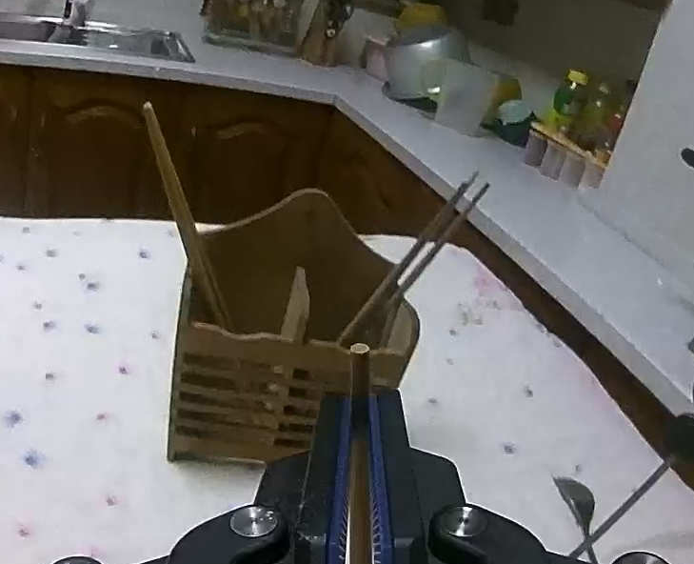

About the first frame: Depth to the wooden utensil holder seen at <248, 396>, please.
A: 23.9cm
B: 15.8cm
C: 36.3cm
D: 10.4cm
C
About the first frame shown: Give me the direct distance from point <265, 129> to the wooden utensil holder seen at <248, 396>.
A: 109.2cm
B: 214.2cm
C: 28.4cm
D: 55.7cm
A
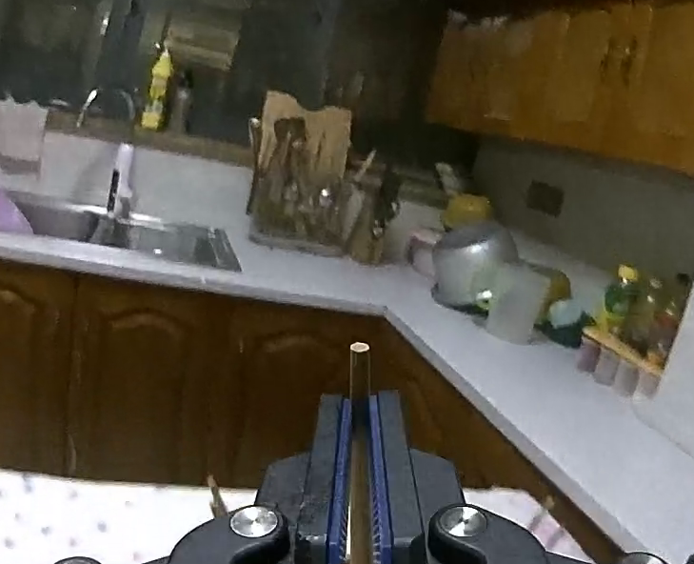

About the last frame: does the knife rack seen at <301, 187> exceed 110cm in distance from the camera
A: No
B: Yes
B
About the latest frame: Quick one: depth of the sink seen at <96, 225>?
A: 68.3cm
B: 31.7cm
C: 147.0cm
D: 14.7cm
C
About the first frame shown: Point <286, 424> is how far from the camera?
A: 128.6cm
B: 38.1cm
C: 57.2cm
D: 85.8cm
B
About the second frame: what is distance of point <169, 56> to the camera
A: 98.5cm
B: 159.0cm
B
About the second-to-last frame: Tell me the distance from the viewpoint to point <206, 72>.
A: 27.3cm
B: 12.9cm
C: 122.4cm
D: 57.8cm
C
